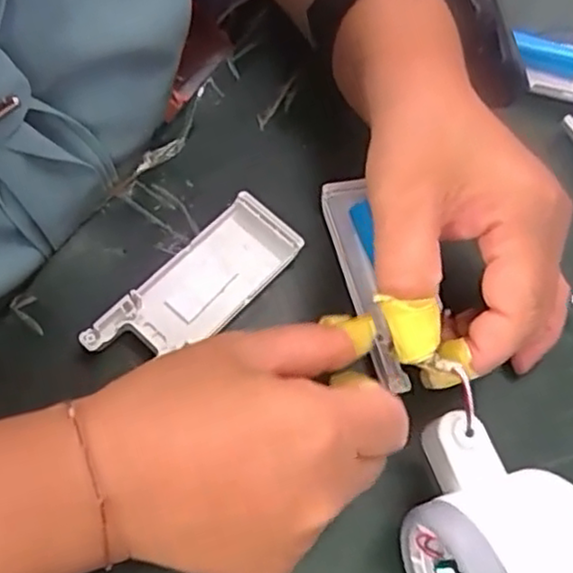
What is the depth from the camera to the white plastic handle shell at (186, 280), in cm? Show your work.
Edges: (90, 352), (260, 202)
Real size across the view ≈ 10.2 cm
Size in the image = √((260 − 90)² + (352 − 202)²) = 227 px
Focal length ≈ 680 px
Distance = focal length × real size ÷ size in the image = 680 × 10.2 ÷ 227 = 30.6 cm
